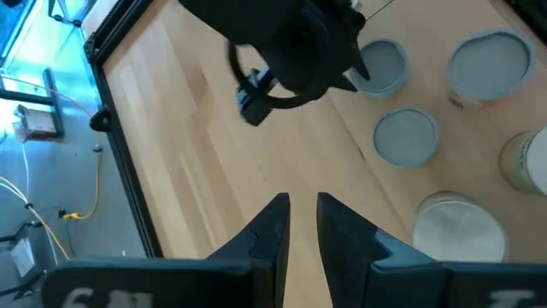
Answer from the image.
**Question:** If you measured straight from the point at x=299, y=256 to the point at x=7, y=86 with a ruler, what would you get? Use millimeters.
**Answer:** About 3976 mm, straight-line.

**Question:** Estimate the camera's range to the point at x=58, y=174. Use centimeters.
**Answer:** Roughly 265.2 cm from the viewpoint.

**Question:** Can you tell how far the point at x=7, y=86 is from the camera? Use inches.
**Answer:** The camera is 116.7 in from the point at x=7, y=86.

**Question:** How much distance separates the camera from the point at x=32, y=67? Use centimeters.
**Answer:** I'd estimate 298.0 cm.

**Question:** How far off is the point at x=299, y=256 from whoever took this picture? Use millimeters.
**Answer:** 449 mm.

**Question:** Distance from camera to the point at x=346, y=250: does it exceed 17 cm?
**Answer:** nope

